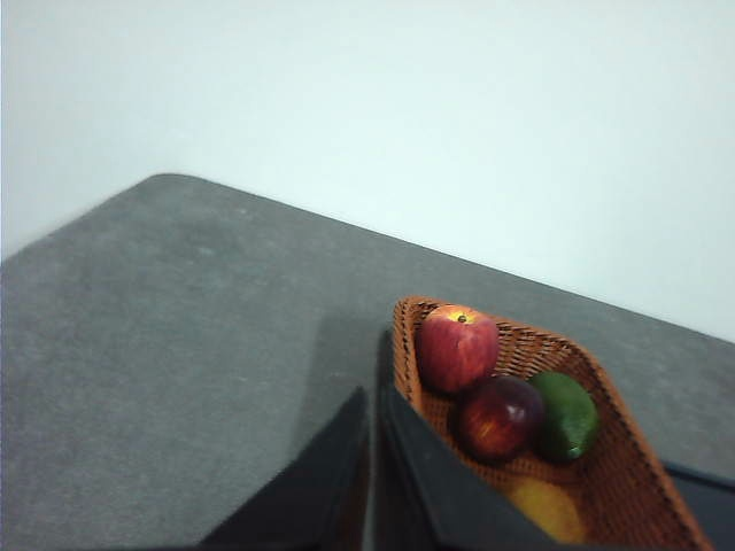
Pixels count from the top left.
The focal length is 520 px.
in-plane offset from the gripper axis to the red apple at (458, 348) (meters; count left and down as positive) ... -0.064, 0.127
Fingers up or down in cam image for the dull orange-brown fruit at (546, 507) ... down
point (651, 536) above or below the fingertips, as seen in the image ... below
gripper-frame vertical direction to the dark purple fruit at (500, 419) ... down
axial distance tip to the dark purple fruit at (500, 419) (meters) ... 0.204
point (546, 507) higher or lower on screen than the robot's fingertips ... lower
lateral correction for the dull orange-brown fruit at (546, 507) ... right
